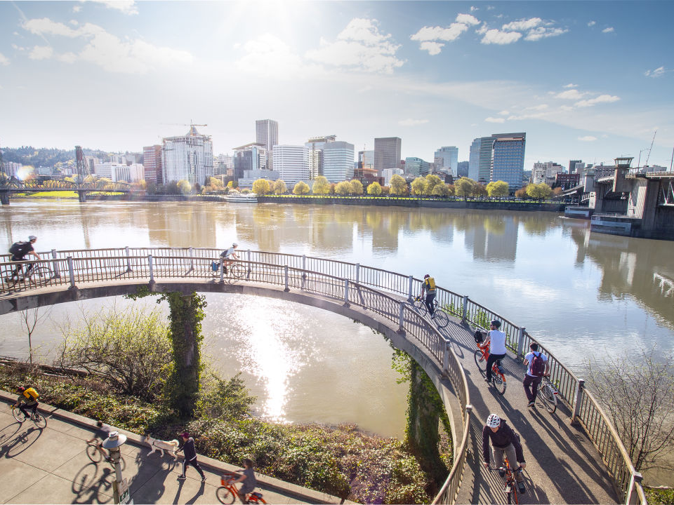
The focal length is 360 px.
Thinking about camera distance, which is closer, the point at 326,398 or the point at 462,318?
the point at 462,318

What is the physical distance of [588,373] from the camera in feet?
45.6

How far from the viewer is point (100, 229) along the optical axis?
48.6 meters

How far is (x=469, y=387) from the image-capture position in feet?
24.8

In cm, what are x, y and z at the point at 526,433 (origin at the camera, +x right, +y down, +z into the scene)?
(331, 317, 632)

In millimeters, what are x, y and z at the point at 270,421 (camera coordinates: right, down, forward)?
(-2378, 6025, 12632)

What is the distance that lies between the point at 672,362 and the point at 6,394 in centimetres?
2468

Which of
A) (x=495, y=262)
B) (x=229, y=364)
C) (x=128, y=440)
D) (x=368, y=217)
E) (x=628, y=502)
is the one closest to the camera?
(x=628, y=502)

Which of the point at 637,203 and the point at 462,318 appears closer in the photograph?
the point at 462,318

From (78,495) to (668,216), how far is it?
66.0 metres

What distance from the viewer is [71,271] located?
1102 cm

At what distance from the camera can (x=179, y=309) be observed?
12625 mm

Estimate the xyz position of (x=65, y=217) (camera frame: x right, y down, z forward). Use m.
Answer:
(-48.94, -6.22, 62.90)

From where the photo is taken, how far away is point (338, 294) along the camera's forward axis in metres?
11.9

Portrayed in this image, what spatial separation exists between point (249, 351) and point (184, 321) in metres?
5.65

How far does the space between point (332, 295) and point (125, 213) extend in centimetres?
7839

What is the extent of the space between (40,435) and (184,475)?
442 centimetres

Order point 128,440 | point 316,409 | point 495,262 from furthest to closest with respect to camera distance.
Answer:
point 495,262 → point 316,409 → point 128,440

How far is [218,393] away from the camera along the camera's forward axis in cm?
1326

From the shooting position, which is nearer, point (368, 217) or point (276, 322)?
point (276, 322)

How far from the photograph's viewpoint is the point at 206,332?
63.7 ft

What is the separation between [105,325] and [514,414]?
15318mm

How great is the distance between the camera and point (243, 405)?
12.9 meters
